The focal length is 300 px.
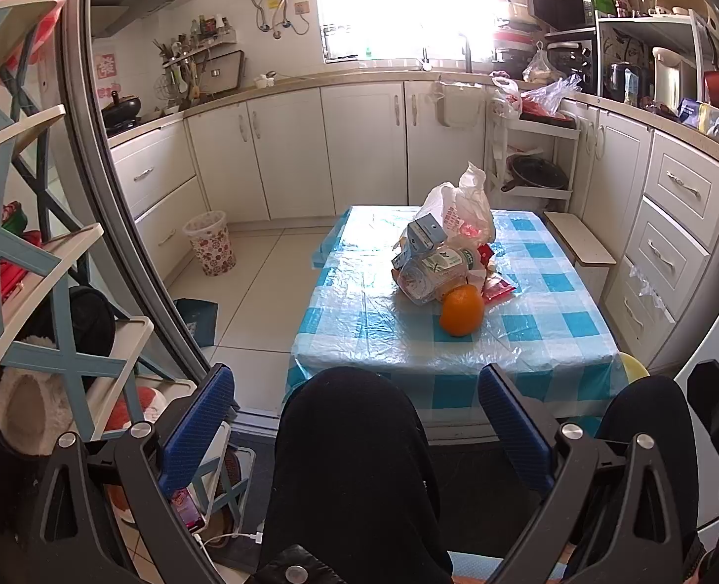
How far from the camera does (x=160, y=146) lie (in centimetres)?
107.4

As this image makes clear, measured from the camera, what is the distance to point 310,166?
136.3cm

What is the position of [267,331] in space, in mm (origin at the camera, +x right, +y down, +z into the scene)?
(-327, 142, 1043)

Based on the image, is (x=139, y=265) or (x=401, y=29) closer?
(x=139, y=265)

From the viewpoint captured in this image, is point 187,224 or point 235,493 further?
point 187,224

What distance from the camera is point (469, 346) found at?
39.1 cm

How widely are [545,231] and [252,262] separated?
123.8 centimetres

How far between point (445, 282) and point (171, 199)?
1372 millimetres

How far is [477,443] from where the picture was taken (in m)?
0.673

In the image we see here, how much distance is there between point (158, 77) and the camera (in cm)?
129.6

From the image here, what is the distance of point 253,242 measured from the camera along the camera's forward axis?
1545 mm

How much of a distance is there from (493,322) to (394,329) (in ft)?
0.495

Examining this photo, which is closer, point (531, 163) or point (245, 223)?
point (531, 163)

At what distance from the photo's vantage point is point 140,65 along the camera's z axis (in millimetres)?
1167

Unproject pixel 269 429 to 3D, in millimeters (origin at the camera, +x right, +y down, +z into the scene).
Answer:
(-244, 379, 751)

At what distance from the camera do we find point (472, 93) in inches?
36.98

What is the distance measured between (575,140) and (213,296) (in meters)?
1.689

